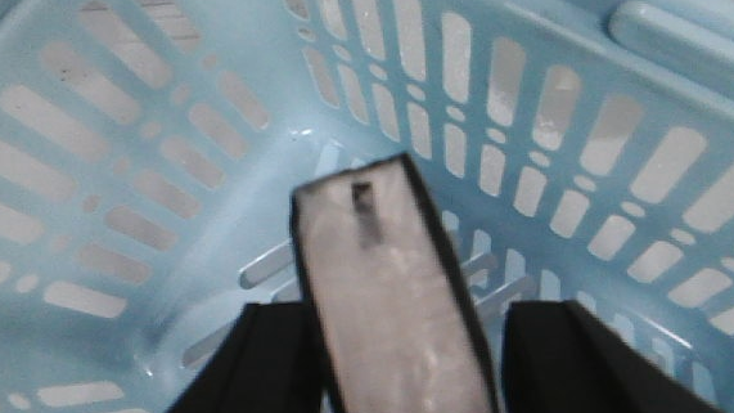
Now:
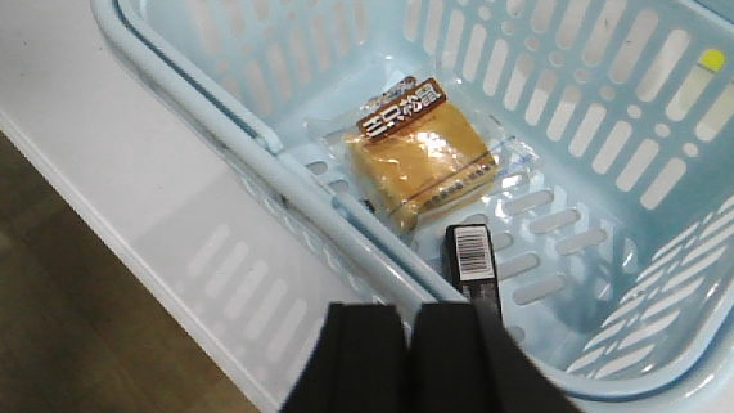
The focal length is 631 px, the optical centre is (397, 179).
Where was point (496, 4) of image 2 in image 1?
[428, 83]
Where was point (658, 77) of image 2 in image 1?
[717, 208]
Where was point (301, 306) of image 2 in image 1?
out of view
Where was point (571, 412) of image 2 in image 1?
on the gripper
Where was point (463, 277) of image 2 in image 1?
out of view
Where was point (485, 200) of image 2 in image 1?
hidden
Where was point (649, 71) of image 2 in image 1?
[699, 199]
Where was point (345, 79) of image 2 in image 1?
[256, 178]
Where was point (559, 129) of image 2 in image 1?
[567, 226]
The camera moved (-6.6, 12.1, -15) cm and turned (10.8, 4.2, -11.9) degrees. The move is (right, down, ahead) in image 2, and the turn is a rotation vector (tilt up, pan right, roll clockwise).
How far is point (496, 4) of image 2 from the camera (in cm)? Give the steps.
In image 1: (428, 83)
Lens distortion: small
Without the rotation = (428, 83) rotated by (-10.8, -4.2, 11.9) degrees = (388, 206)
Disparity in y = 206 − 4 = 202 px
Pixels from centre = 206 − 179 = 27 px
Depth = (focal length × move down − pixels from centre × move ahead) / disparity = (631 × 12.1 − 27 × (-15)) / 202 = (7635.1 − (-405)) / 202 = 8040.1 / 202 = 39.8 cm
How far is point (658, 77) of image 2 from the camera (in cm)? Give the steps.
In image 1: (717, 208)
Lens distortion: small
Without the rotation = (717, 208) rotated by (-10.8, -4.2, 11.9) degrees = (646, 388)
Disparity in y = 388 − 77 = 311 px
Pixels from centre = 388 − 179 = 209 px
Depth = (focal length × move down − pixels from centre × move ahead) / disparity = (631 × 12.1 − 209 × (-15)) / 311 = (7635.1 − (-3135)) / 311 = 10770.1 / 311 = 34.6 cm
